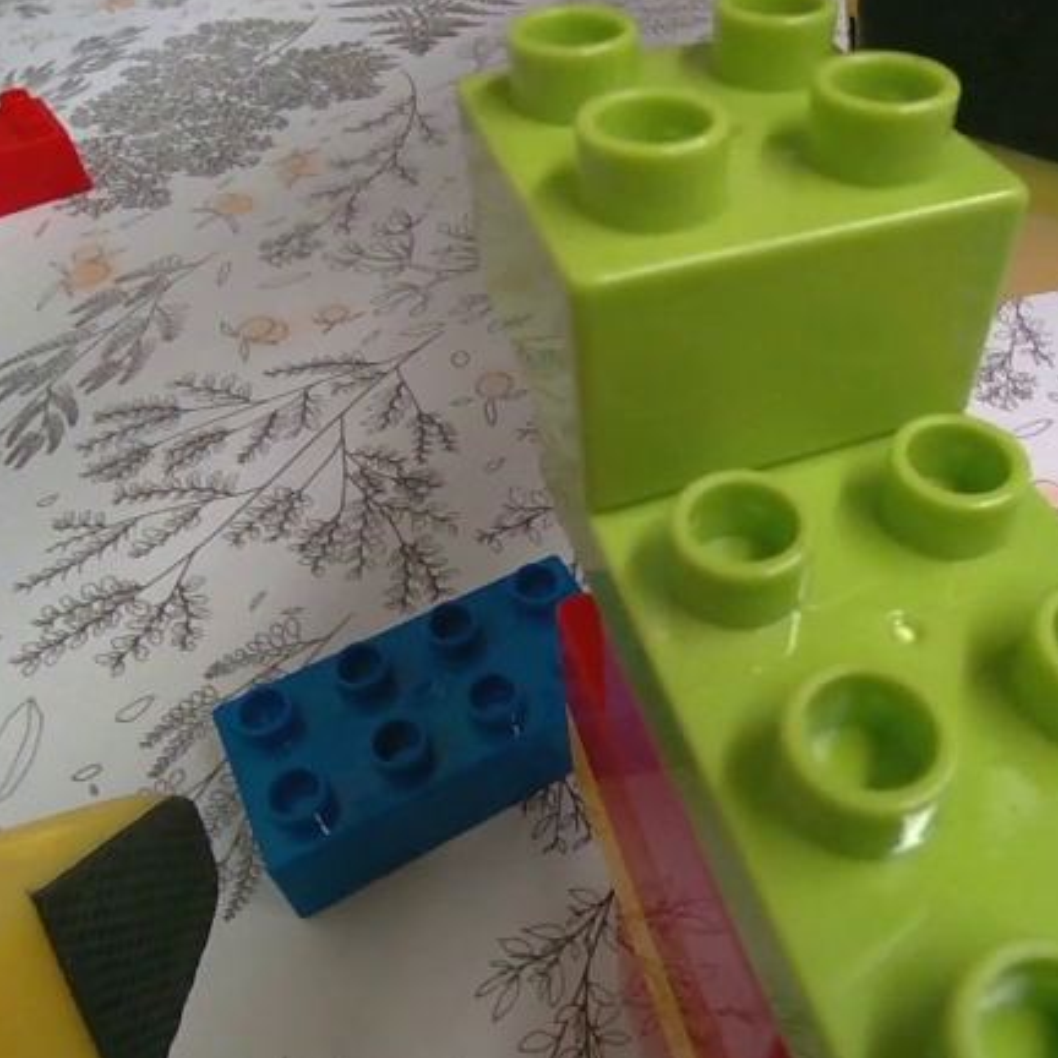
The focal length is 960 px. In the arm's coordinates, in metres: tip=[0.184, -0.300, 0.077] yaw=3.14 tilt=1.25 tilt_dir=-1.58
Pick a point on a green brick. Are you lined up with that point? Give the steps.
Green brick: pixel (745, 236)
Where the gripper would land if lowered vertically: (670, 837)
Error right in the image ≈ 0.005 m
Error up in the image ≈ 0.009 m
Image right, in the arm's axes = (cos(yaw), sin(yaw)) = (cos(3.14), sin(3.14)) = (-1.000, 0.002)
Image up, in the arm's axes = (-sin(yaw), cos(yaw)) = (-0.002, -1.000)
Move = error right × image right + error up × image up = 0.005 × (-1.000, 0.002) + 0.009 × (-0.002, -1.000) = (-0.005, -0.009) m
New position = tip + move = (0.184, -0.300) + (-0.005, -0.009) = (0.179, -0.309) m
Length of the move = √((-0.005)² + (-0.009)²) = 0.010 m
Lined up (within 0.02 m)? 0.010 < 0.02, so yes
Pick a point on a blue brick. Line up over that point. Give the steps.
Blue brick: pixel (424, 731)
Where the gripper would land if lowered vertically: (670, 837)
Error right in the image ≈ -0.037 m
Error up in the image ≈ 0.036 m
Image right, in the arm's axes = (cos(yaw), sin(yaw)) = (cos(3.14), sin(3.14)) = (-1.000, 0.002)
Image up, in the arm's axes = (-sin(yaw), cos(yaw)) = (-0.002, -1.000)
Move = error right × image right + error up × image up = -0.037 × (-1.000, 0.002) + 0.036 × (-0.002, -1.000) = (0.037, -0.036) m
New position = tip + move = (0.184, -0.300) + (0.037, -0.036) = (0.221, -0.336) m
Length of the move = √(0.037² + (-0.036)²) = 0.052 m
Lined up before the move (within 0.02 m)? 0.052 ≥ 0.02, so no
